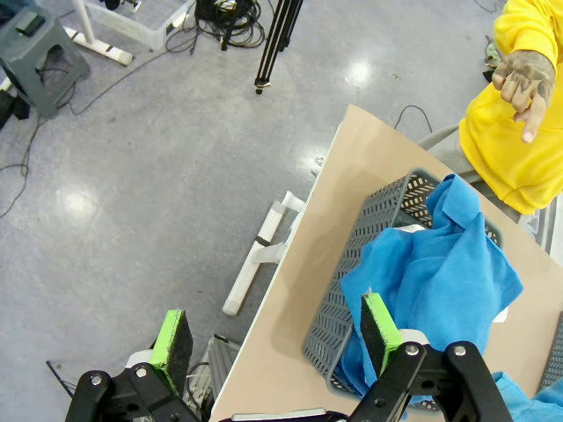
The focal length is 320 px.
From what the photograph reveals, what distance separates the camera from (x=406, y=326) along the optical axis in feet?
0.880

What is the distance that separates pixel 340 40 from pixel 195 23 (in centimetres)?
81.2

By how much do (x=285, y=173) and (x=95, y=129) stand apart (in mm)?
895

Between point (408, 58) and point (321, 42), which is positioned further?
point (408, 58)

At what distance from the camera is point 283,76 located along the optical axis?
148.7 centimetres

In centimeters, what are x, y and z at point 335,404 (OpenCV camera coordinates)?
(8.8, 31.0, 44.5)

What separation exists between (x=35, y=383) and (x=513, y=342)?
1.789 m

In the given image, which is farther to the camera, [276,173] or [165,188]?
[276,173]

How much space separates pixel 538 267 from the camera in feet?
2.046

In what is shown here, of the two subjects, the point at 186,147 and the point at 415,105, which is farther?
the point at 415,105

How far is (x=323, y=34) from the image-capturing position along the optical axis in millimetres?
1592

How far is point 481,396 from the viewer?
68 mm

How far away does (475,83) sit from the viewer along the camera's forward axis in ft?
6.211

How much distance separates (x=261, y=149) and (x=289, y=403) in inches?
44.80

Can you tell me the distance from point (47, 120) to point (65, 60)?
34.4 centimetres

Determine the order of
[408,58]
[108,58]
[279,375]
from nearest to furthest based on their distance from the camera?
[279,375], [108,58], [408,58]

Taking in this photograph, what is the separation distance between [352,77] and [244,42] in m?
0.605

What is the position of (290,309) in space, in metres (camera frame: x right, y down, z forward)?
(0.014, 0.139, 0.449)

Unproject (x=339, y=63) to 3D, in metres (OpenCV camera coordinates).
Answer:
(0.319, -0.815, 1.585)

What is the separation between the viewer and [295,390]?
1.420 feet

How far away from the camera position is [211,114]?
53.85 inches

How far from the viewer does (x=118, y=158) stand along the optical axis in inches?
48.74

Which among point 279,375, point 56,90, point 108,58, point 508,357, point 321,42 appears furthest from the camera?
point 321,42
